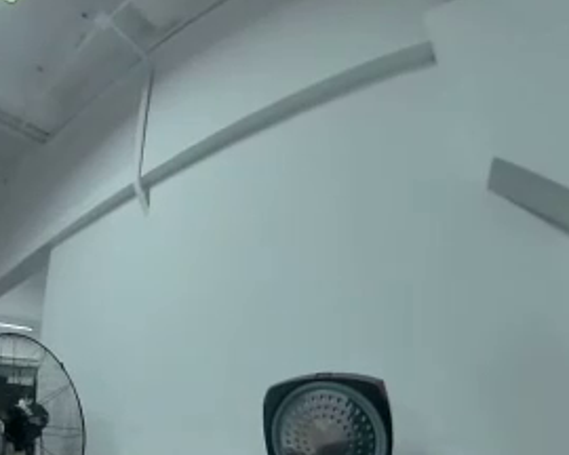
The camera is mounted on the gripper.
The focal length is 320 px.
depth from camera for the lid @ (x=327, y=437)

53 cm.

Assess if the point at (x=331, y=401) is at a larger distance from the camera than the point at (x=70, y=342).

Nope.

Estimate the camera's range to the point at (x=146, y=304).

114 cm.

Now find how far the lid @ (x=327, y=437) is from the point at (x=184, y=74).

163 cm.

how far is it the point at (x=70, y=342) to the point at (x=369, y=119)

165 cm.

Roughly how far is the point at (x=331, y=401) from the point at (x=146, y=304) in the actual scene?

88 cm.

